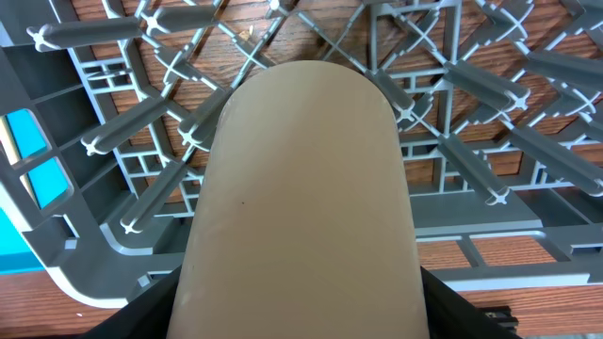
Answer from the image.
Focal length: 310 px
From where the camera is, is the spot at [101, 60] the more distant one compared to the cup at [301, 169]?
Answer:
Yes
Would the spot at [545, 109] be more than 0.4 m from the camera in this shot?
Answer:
No
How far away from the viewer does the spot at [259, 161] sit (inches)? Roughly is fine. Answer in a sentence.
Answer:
The camera sees the spot at [259, 161] at a depth of 3 in.
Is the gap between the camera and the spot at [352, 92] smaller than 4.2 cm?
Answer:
No
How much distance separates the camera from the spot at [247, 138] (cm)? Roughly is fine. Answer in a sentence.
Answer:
Along the camera's viewing axis, the spot at [247, 138] is 8 cm out.
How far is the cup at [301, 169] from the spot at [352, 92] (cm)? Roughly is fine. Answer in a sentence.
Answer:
The actual distance between the cup at [301, 169] and the spot at [352, 92] is close to 3 cm.
